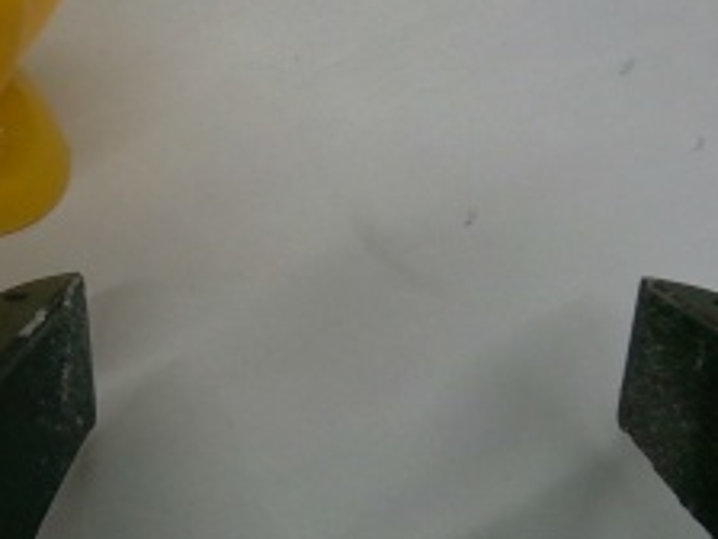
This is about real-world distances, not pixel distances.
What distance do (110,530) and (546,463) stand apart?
0.065 meters

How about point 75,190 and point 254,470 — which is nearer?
point 254,470

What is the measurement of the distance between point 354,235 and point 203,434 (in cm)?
4.3

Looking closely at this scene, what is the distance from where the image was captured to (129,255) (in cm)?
11.7

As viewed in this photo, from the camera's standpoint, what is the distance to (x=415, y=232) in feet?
0.412

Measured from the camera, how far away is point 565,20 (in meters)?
0.157

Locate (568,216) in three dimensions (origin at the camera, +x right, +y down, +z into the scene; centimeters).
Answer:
(3.8, -1.0, 13.1)

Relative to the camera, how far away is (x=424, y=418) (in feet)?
0.356

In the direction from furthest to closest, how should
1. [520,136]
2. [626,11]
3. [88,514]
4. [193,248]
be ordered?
[626,11]
[520,136]
[193,248]
[88,514]

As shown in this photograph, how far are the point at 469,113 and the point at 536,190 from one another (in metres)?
0.021

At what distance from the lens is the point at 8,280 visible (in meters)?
0.112

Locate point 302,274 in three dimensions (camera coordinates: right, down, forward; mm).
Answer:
(-10, 1, 118)

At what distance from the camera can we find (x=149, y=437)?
102mm

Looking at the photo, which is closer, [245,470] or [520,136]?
[245,470]

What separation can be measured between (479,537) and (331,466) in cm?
2.3

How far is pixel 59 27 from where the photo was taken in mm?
141

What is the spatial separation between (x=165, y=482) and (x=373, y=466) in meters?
0.031

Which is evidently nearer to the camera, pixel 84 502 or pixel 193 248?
pixel 84 502

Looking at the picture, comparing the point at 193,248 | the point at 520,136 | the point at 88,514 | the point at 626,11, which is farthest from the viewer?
the point at 626,11

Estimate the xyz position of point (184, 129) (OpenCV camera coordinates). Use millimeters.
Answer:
(-34, -27, 131)

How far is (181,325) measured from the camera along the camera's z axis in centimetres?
11.1

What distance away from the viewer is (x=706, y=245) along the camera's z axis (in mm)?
131
